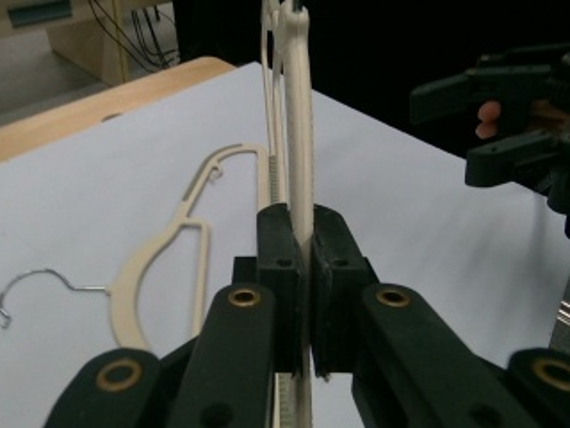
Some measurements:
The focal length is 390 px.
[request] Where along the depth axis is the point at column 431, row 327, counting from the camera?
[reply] Estimated at 65 mm.
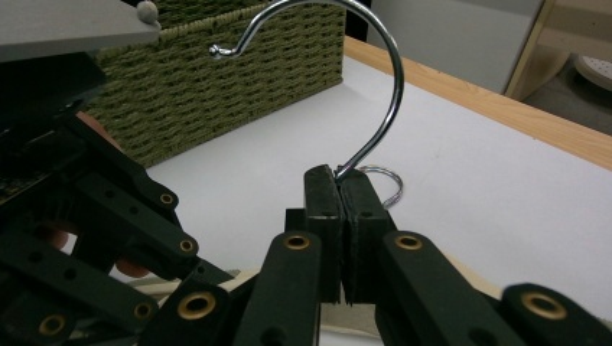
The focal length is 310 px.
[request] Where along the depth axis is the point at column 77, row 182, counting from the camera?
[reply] Estimated at 115 mm.
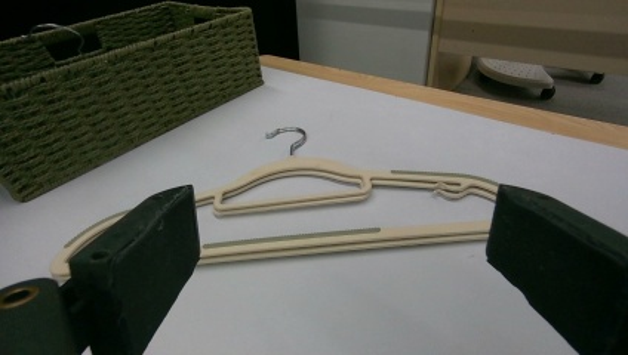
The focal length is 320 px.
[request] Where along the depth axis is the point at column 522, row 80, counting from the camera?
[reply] Estimated at 1602 mm.
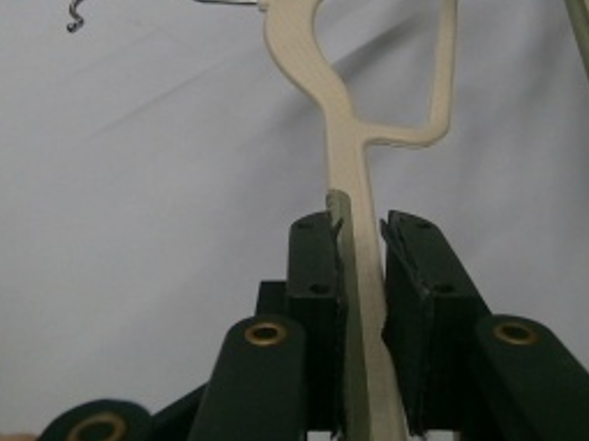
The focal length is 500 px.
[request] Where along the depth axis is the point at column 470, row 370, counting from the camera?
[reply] Estimated at 75 mm.
